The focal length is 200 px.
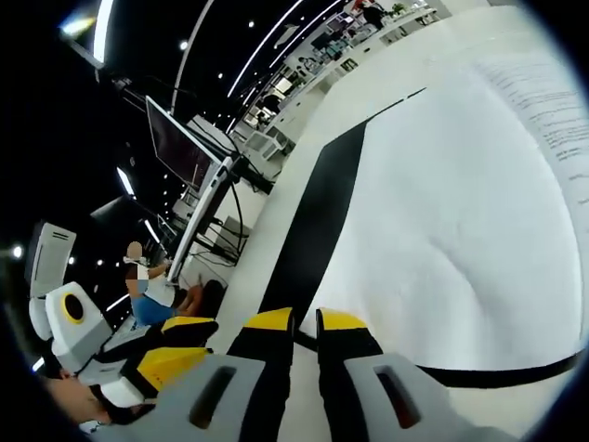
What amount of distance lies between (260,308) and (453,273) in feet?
0.70

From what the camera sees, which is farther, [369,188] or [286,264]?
[286,264]

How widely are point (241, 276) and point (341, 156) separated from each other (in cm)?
26.9

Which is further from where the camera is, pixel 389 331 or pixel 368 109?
pixel 368 109

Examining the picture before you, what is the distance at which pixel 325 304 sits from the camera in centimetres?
14.6

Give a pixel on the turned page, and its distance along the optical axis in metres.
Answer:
(442, 230), 0.094 metres

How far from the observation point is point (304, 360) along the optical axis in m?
0.13

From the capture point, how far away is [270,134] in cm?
291.3

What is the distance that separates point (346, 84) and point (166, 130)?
59.9 cm

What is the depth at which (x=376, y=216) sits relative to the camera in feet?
0.50

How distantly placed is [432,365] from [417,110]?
0.793 feet

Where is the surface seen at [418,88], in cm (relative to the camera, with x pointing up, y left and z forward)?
(19.7, -18.0, 19.6)

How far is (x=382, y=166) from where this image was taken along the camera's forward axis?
0.18 metres

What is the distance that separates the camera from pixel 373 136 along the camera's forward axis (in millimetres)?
225

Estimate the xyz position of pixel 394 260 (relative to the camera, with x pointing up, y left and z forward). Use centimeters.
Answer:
(-2.6, -6.6, 11.7)

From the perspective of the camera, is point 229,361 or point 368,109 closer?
point 229,361

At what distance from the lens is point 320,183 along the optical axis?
28.0 centimetres

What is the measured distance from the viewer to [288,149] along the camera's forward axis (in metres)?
3.04
